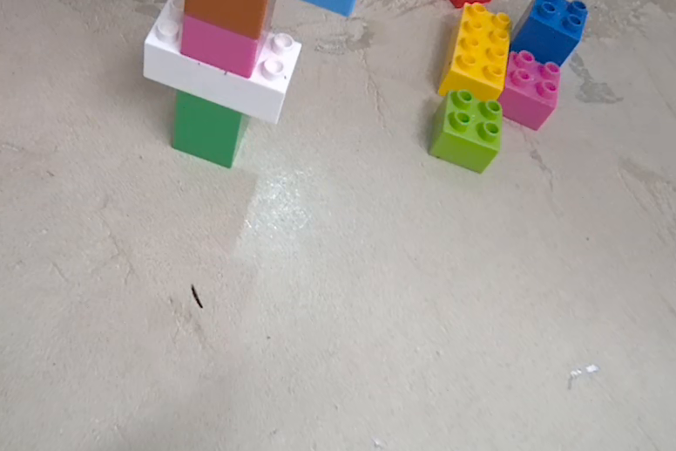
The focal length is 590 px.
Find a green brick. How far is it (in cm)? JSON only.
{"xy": [469, 119], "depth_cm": 31.5}
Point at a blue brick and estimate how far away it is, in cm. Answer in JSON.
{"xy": [550, 29], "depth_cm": 35.2}
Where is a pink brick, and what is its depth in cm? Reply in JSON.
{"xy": [532, 79], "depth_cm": 34.7}
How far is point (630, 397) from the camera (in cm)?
27.1
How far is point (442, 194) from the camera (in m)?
0.311
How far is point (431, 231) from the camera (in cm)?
29.8
